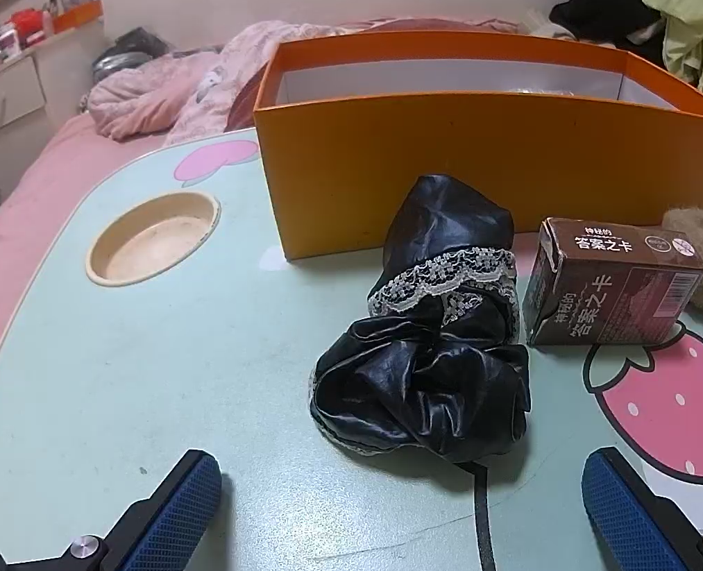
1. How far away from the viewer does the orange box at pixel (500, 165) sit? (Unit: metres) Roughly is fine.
About 0.16 m
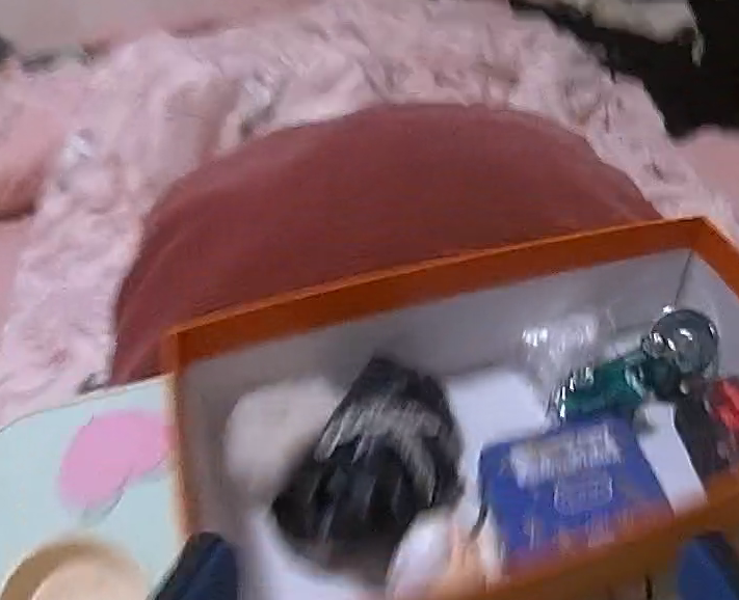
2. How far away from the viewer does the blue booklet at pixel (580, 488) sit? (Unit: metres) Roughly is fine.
About 0.23 m
